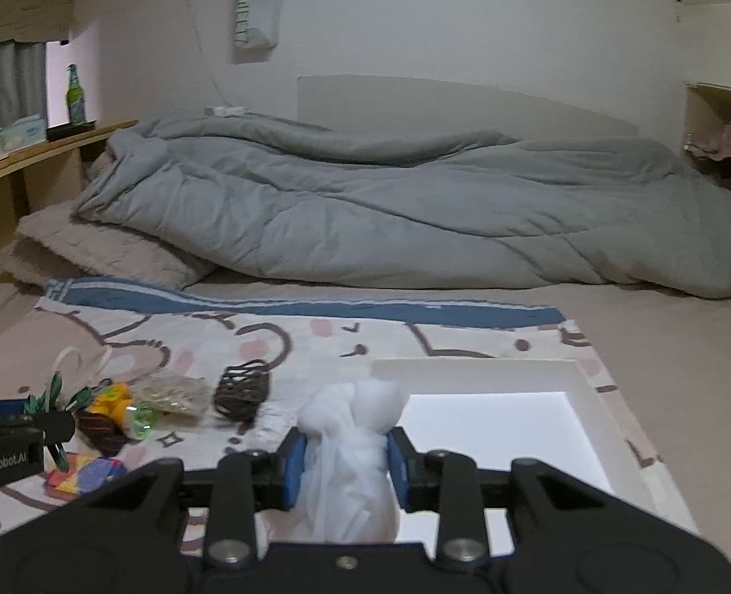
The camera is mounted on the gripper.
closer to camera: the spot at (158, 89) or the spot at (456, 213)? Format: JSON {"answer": "spot at (456, 213)"}
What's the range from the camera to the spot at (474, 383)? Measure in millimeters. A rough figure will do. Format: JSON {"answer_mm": 472}
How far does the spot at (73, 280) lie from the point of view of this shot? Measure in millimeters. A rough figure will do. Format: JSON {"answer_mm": 628}
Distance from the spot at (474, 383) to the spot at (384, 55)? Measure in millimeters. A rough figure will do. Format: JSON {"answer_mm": 1026}
